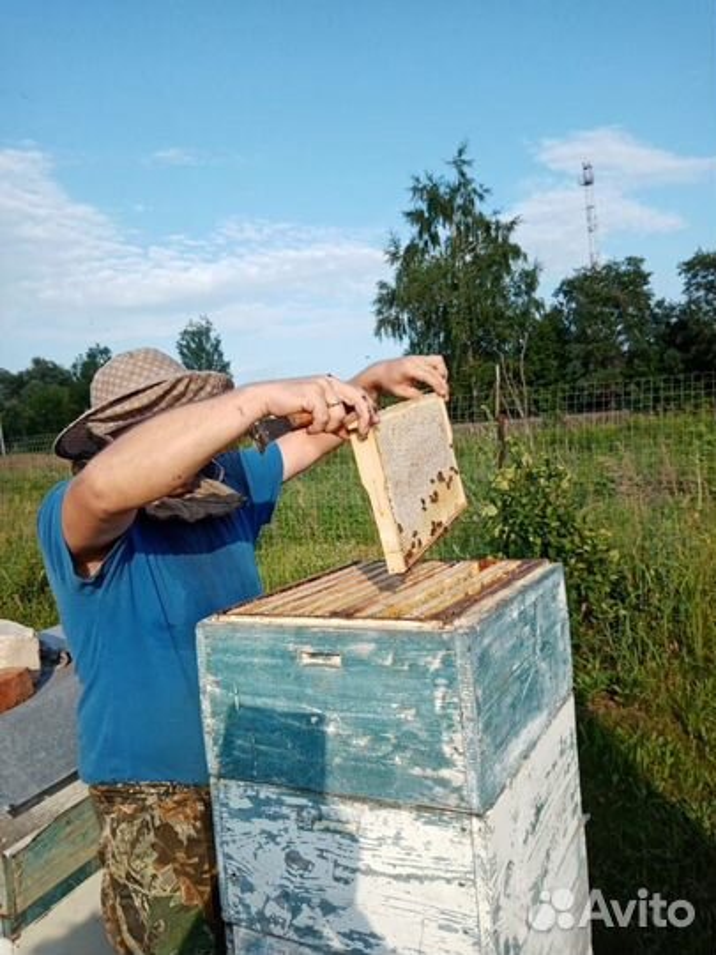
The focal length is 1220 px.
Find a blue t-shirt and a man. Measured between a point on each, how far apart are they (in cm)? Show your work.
Blue t-shirt: at (154, 625), depth ≈ 241.3 cm
Man: at (159, 588), depth ≈ 243.4 cm
Offset in the image plane ≈ 7.2 cm
Depth offset = 243.4 − 241.3 = 2.1 cm
Distance = √(offset in the image plane² + depth offset²) = √(7.2² + 2.1²) = 7.5 cm
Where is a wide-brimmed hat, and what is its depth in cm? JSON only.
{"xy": [135, 398], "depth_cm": 245.3}
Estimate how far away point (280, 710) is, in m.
2.153
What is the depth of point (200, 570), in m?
2.499
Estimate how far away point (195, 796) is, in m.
2.422
